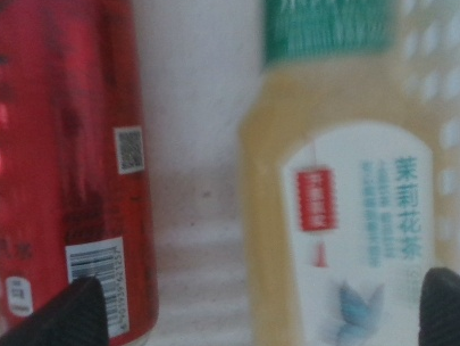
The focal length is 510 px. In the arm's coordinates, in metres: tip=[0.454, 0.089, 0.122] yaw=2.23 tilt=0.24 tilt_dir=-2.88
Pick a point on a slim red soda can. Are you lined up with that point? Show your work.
Slim red soda can: at (51, 36)
Spot straight below the gripper: (232, 221)
Gap right in the picture ≈ -0.058 m
Gap up in the picture ≈ 0.073 m
Picture right, in the arm's axes = (cos(yaw), sin(yaw)) = (cos(2.23), sin(2.23)) = (-0.612, 0.790)
Picture up, in the arm's axes = (-sin(yaw), cos(yaw)) = (-0.790, -0.612)
Move = gap right * picture right + gap up * picture up = -0.058 * (-0.612, 0.790) + 0.073 * (-0.790, -0.612) = (-0.022, -0.090) m
Goal = tip + move = (0.454, 0.089) + (-0.022, -0.090) = (0.432, -0.001) m
Length of the move = sqrt((-0.022)^2 + (-0.090)^2) = 0.093 m
Lined up (within 0.02 m)? 0.093 >= 0.02, so no
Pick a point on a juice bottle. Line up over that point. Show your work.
Juice bottle: at (339, 136)
Spot straight below the gripper: (232, 221)
Gap right in the picture ≈ 0.033 m
Gap up in the picture ≈ 0.038 m
Picture right, in the arm's axes = (cos(yaw), sin(yaw)) = (cos(2.23), sin(2.23)) = (-0.612, 0.790)
Picture up, in the arm's axes = (-sin(yaw), cos(yaw)) = (-0.790, -0.612)
Move = gap right * picture right + gap up * picture up = 0.033 * (-0.612, 0.790) + 0.038 * (-0.790, -0.612) = (-0.050, 0.003) m
Goal = tip + move = (0.454, 0.089) + (-0.050, 0.003) = (0.404, 0.092) m
Length of the move = sqrt((-0.050)^2 + 0.003^2) = 0.050 m
Lined up to begin with (within 0.02 m)? 0.050 >= 0.02, so no
